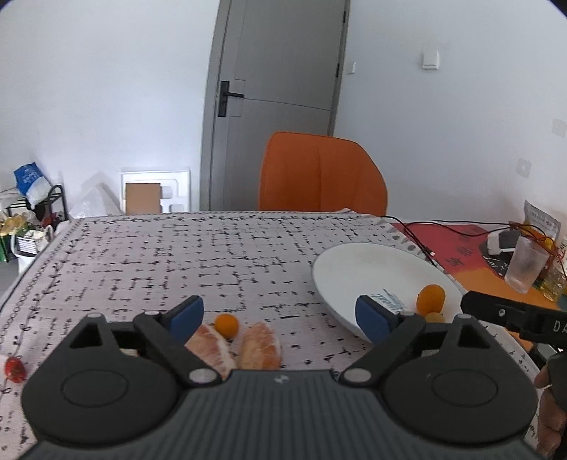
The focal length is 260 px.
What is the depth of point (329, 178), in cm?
86.9
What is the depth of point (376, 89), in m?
1.26
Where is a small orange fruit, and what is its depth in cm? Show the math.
Pixel: (225, 323)
Endpoints: (217, 316), (237, 333)
Span in pixels = √((237 - 217)² + (333 - 316)²) = 26 px
Physical span ≈ 2.5 cm
Depth = focal length × physical span / span in pixels = 260 × 2.5 / 26 = 25.0 cm
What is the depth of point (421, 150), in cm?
101.9
